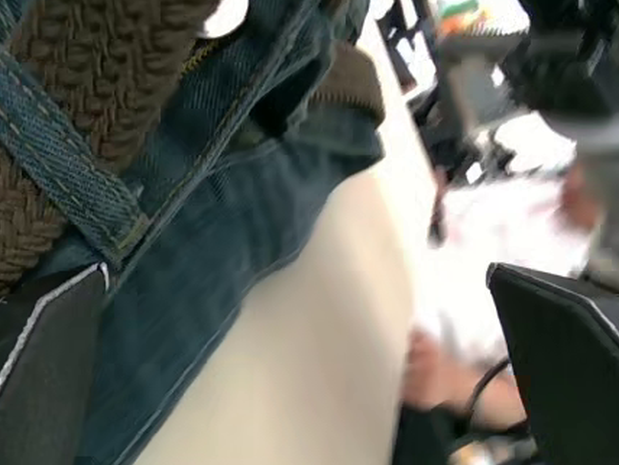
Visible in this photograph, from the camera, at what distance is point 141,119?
0.326ft

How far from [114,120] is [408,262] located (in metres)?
0.39

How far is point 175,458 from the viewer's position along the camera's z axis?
0.14m

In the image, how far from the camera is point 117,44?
3.56 inches

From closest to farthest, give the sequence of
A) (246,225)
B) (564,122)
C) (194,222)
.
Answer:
(194,222) < (246,225) < (564,122)

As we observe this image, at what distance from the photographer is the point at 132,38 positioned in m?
0.09

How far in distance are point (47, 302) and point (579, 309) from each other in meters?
0.07

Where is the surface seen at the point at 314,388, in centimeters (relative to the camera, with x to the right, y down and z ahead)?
(0.2, 6.2, 22.4)

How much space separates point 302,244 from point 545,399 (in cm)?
16.1

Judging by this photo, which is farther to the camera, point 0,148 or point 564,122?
point 564,122

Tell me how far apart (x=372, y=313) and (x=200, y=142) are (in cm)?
19.6

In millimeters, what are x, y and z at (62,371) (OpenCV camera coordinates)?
(-33, 19, 73)

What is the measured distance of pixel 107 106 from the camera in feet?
0.31

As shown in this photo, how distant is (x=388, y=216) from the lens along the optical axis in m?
0.44

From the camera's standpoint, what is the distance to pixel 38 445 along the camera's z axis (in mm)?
65

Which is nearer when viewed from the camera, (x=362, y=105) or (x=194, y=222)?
(x=194, y=222)

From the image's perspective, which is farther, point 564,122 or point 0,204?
point 564,122

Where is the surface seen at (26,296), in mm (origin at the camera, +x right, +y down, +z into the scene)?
(-37, 8, 72)

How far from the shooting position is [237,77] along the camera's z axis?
14.1 cm

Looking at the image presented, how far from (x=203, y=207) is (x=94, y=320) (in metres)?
0.08

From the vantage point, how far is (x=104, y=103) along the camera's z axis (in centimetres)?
9.5

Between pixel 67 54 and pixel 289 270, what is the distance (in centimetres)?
15.6

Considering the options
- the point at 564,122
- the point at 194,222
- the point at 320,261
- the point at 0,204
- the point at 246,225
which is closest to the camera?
the point at 0,204
